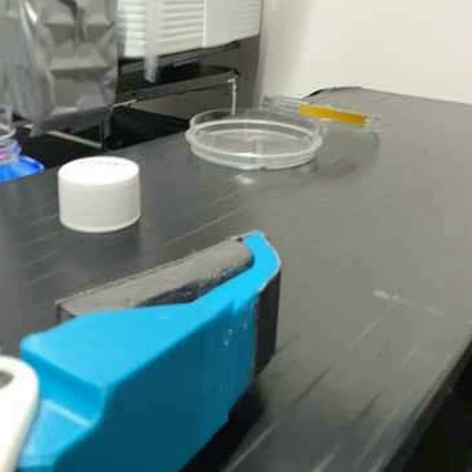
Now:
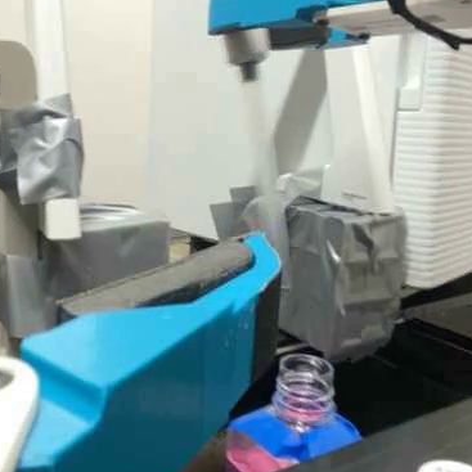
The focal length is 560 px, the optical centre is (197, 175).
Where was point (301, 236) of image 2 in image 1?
[0, 2]
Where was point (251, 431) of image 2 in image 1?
out of view
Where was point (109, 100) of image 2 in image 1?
out of view
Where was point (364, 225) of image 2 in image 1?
out of view
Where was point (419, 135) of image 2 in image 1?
out of view
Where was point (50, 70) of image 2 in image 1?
out of view
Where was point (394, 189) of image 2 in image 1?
out of view
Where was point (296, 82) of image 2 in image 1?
out of view
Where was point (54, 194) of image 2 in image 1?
out of view
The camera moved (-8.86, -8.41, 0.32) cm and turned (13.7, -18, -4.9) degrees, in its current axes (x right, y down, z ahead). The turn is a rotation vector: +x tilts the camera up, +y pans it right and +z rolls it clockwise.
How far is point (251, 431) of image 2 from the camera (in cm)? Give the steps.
Match in image 1: out of view, so can't triangulate
Estimated depth ≈ 37.3 cm
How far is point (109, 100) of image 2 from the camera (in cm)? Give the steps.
Match in image 1: out of view, so can't triangulate
Estimated depth ≈ 115.2 cm
